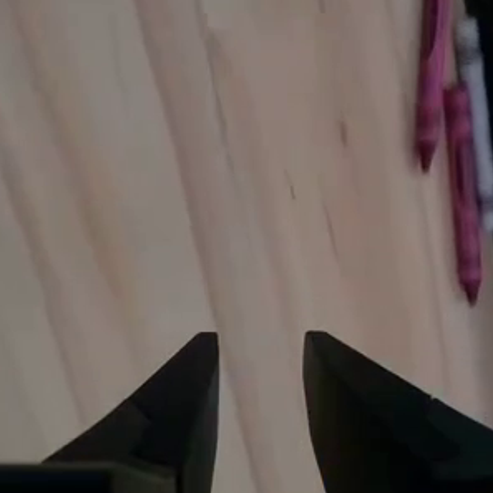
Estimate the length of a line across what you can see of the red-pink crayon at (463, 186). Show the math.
Physical size ≈ 9.1 cm
Edges: (457, 85), (471, 302)
Size in pixels = √((471 − 457)² + (302 − 85)²) = 217 px
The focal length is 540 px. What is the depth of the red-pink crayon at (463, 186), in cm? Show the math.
Depth = focal length × physical size / size in pixels = 540 × 9.1 / 217 = 22.6 cm
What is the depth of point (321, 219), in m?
0.207
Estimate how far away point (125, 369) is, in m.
0.192
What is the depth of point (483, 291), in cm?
23.7
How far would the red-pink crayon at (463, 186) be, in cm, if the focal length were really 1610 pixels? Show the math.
Depth = focal length × physical size / size in pixels = 1610 × 9.1 / 217 = 67.5 cm
